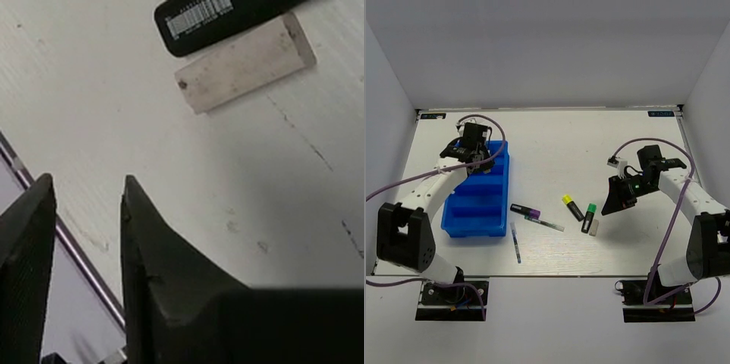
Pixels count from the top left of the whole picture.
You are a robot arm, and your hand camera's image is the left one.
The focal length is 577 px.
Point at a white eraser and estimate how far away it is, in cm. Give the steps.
Location: (244, 63)
Endpoints: (232, 39), (255, 90)
Span in the image = sqrt((255 - 232)^2 + (90 - 39)^2) = 56 px
Real span: about 2.1 cm
Depth = focal length * real span / span in the image = 577 * 2.1 / 56 = 21.6 cm
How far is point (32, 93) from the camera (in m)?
0.32
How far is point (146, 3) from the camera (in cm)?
25.5
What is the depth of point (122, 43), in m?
0.27
